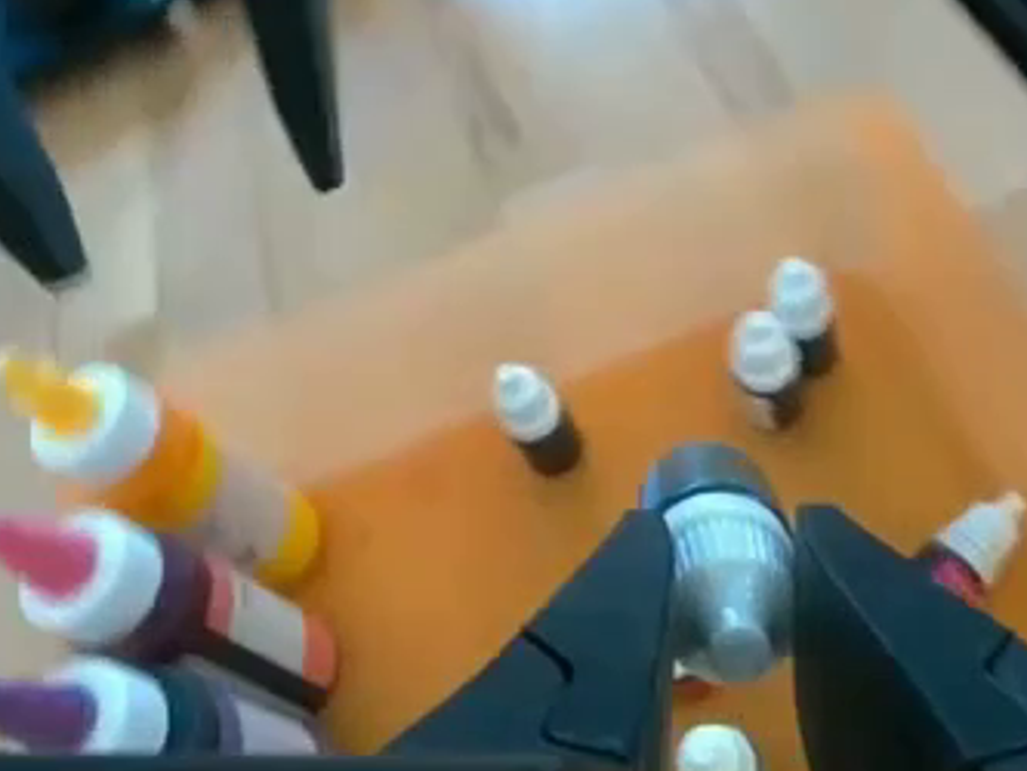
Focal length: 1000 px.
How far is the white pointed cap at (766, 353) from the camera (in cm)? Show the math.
Real size ≈ 2.2 cm
Opposite edges: (766, 313), (766, 393)
Size in pixels = 393 - 313 = 80 px
Depth = focal length · real size / size in pixels = 1000 · 2.2 / 80 = 27.5 cm
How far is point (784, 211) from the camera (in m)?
0.34
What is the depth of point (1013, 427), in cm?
28.4
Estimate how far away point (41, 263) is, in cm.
16.0
